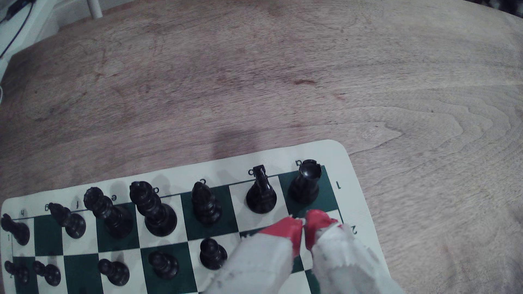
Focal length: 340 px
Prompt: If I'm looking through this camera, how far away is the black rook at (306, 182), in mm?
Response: 229 mm.

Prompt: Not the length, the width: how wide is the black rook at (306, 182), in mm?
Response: 18 mm.

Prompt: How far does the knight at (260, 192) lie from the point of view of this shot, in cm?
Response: 22.9 cm.

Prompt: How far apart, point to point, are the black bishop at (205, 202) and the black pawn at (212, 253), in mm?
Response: 34 mm.

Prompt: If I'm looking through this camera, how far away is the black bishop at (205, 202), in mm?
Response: 212 mm.

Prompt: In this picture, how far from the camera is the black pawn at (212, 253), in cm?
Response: 19.9 cm.

